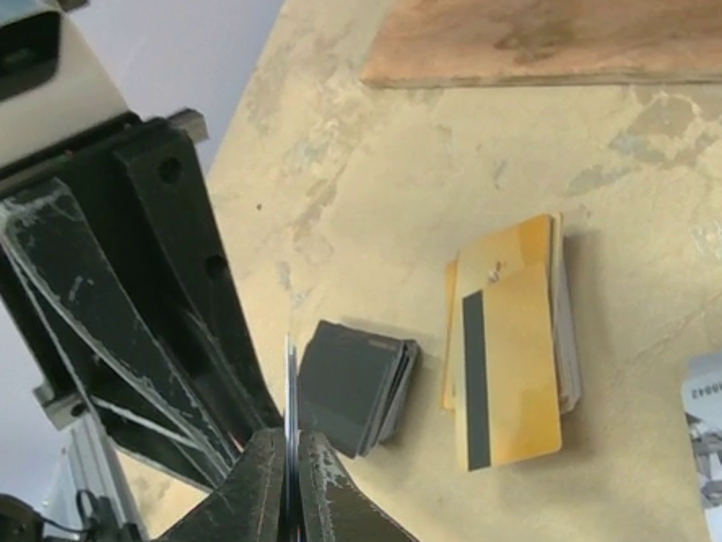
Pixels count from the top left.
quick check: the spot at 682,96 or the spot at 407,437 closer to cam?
Going with the spot at 682,96.
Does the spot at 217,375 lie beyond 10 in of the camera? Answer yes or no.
No
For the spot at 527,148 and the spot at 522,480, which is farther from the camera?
The spot at 527,148 is further.
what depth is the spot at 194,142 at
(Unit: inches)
Around 8.7 in.
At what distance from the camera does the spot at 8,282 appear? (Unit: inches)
It's about 8.2 in away.
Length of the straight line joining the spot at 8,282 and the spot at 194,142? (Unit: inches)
About 2.8 in apart.
